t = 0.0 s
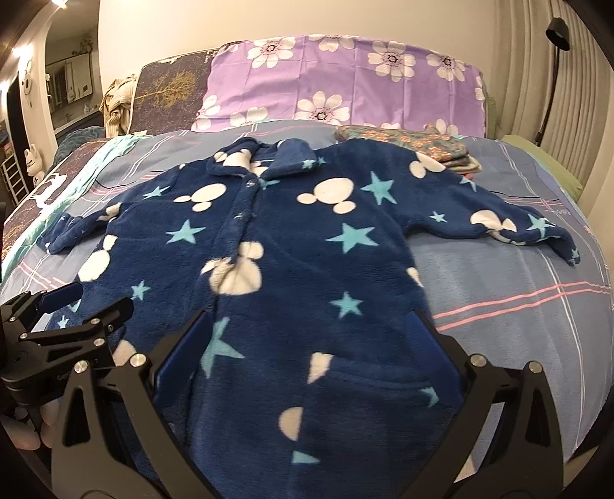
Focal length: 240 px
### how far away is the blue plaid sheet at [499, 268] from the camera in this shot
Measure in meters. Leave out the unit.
0.233

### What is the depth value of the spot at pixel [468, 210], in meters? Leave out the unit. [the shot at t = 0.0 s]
0.300

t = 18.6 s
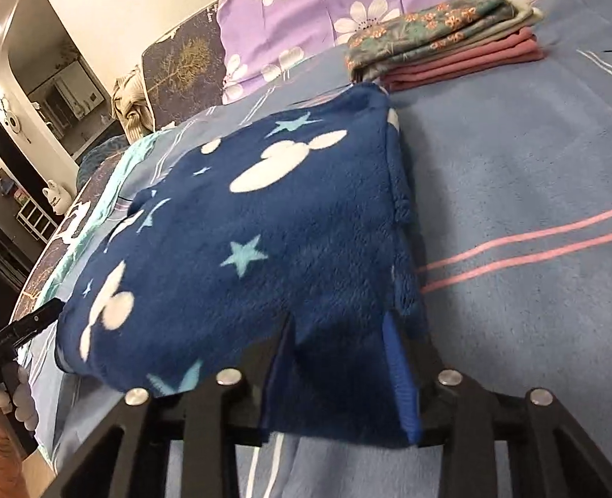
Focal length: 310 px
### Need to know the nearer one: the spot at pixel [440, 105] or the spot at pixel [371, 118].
spot at pixel [371, 118]

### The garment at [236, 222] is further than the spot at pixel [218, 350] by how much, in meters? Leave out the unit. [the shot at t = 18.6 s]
0.054

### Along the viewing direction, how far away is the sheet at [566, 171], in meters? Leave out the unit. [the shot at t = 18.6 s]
0.138

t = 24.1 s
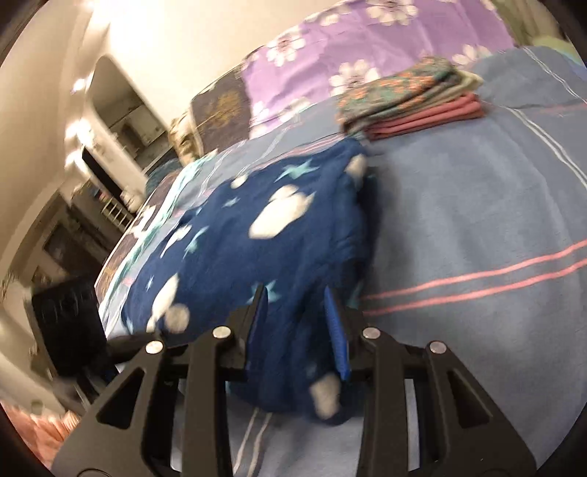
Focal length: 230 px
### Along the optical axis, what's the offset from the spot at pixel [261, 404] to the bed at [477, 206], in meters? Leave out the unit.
0.027

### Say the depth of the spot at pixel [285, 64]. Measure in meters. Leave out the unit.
0.932

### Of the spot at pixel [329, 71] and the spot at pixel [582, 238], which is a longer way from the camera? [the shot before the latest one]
spot at pixel [329, 71]

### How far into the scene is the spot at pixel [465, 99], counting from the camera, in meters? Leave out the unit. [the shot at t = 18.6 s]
0.242

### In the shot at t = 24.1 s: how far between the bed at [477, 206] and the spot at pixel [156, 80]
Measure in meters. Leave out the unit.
2.199

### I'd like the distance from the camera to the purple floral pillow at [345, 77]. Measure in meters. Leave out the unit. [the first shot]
0.881

